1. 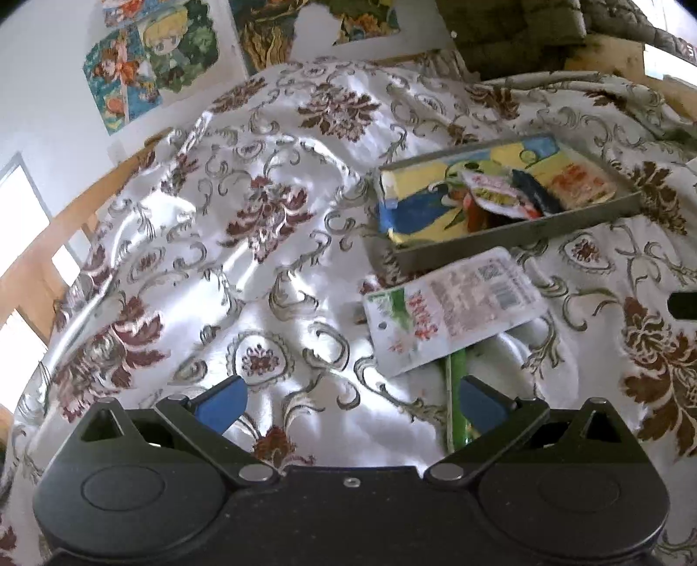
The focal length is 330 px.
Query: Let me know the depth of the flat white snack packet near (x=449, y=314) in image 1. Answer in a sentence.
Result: The camera is 27.8 centimetres from the flat white snack packet near (x=449, y=314) in image 1.
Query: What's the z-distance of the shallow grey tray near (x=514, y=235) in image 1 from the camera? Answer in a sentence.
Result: It's roughly 33.3 centimetres from the lens.
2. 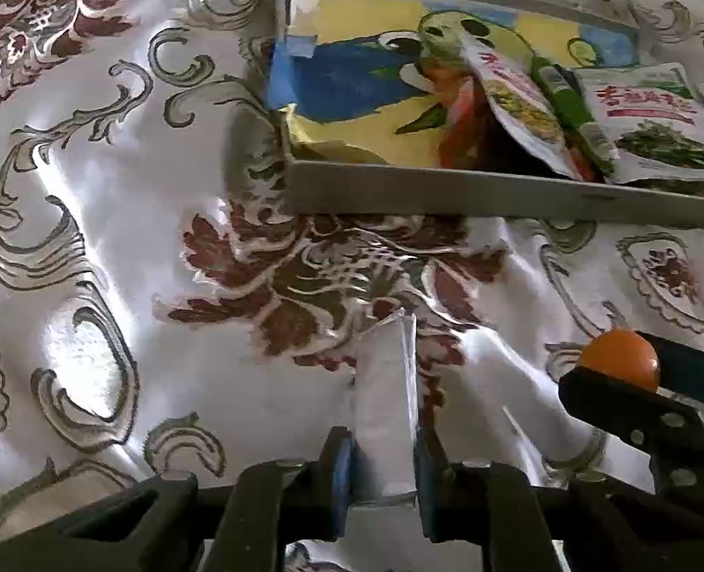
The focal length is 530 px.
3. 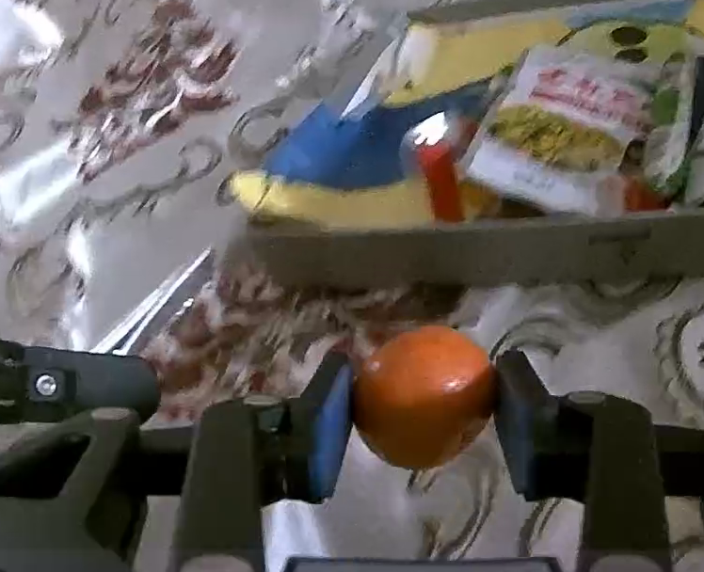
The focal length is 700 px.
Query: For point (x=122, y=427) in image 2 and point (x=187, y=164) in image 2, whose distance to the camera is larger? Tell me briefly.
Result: Point (x=187, y=164) in image 2.
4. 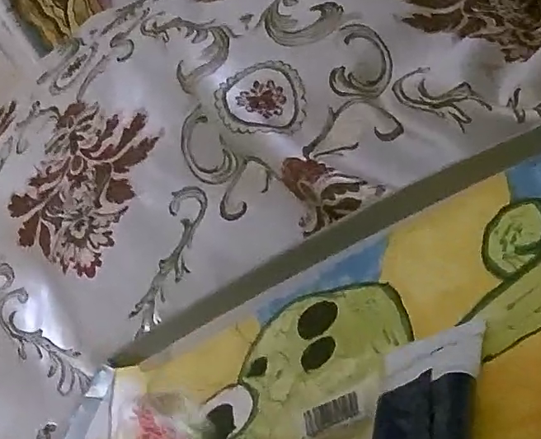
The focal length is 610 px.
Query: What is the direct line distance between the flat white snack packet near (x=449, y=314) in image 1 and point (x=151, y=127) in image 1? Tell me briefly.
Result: Straight line: 117.0 centimetres.
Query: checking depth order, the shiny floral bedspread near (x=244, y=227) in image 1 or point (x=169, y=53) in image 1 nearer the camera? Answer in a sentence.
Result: The shiny floral bedspread near (x=244, y=227) in image 1 sits closer.
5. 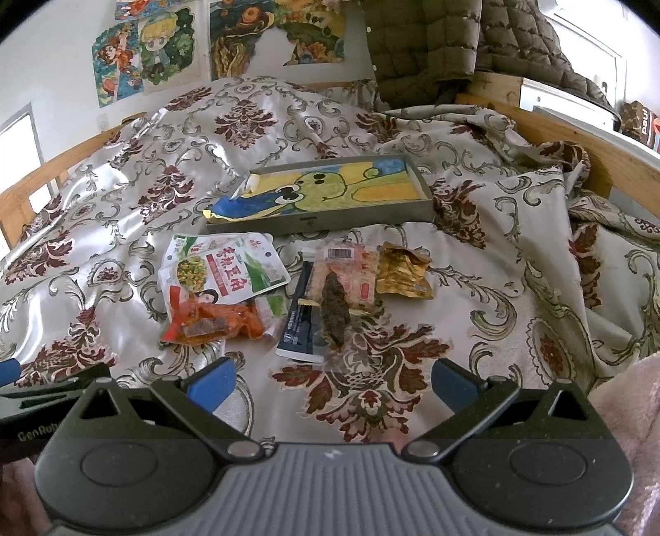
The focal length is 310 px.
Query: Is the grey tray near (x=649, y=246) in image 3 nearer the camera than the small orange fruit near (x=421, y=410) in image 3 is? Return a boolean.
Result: false
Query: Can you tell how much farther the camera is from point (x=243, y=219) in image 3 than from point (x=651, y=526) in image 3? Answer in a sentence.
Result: Depth difference is 32.2 centimetres.
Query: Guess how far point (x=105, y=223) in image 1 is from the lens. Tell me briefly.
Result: Approximately 51.0 centimetres.
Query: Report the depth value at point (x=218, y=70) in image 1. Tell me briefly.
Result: Depth: 81.0 centimetres.
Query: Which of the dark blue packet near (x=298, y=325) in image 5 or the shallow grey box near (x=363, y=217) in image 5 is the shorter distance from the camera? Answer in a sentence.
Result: The dark blue packet is in front.
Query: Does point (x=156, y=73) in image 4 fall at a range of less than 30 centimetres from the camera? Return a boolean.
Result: false
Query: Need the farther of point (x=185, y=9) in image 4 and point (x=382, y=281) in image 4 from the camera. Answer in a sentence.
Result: The more distant is point (x=185, y=9) in image 4.
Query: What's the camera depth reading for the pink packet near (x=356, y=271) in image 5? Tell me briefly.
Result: Approximately 34.3 centimetres.
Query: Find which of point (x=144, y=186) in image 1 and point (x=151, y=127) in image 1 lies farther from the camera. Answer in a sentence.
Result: Point (x=151, y=127) in image 1 is farther.
